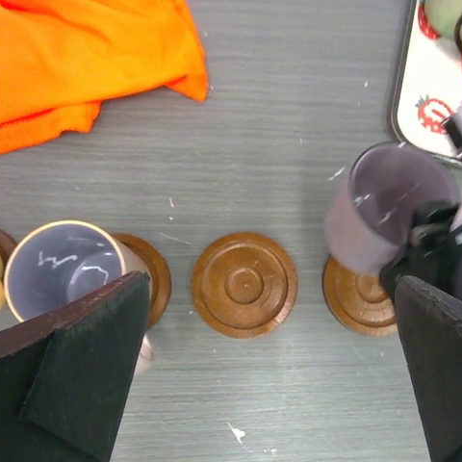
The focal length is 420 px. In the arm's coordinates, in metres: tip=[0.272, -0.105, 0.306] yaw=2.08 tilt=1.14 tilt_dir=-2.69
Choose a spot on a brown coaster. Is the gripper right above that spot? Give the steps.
Brown coaster: pixel (245, 276)
Going straight down, the gripper lands at: (240, 325)
Gap right in the image: about 0.004 m
Gap up in the image: about 0.049 m
Image right, in the arm's axes = (cos(yaw), sin(yaw)) = (cos(2.08), sin(2.08)) = (-0.487, 0.873)
Image up, in the arm's axes = (-sin(yaw), cos(yaw)) = (-0.873, -0.487)
Move = gap right * image right + gap up * image up = 0.004 * (-0.487, 0.873) + 0.049 * (-0.873, -0.487) = (-0.045, -0.020) m
Goal = tip + move = (0.272, -0.105) + (-0.045, -0.020) = (0.227, -0.125) m
Length of the move = sqrt((-0.045)^2 + (-0.020)^2) = 0.049 m
Lined up (within 0.02 m)? 0.049 >= 0.02, so no
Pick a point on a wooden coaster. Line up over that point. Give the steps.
Wooden coaster: pixel (151, 259)
Going straight down, the gripper lands at: (240, 325)
Gap right in the image: about -0.091 m
Gap up in the image: about 0.065 m
Image right, in the arm's axes = (cos(yaw), sin(yaw)) = (cos(2.08), sin(2.08)) = (-0.487, 0.873)
Image up, in the arm's axes = (-sin(yaw), cos(yaw)) = (-0.873, -0.487)
Move = gap right * image right + gap up * image up = -0.091 * (-0.487, 0.873) + 0.065 * (-0.873, -0.487) = (-0.012, -0.111) m
Goal = tip + move = (0.272, -0.105) + (-0.012, -0.111) = (0.260, -0.216) m
Length of the move = sqrt((-0.012)^2 + (-0.111)^2) = 0.112 m
Already lined up (within 0.02 m)? 0.112 >= 0.02, so no
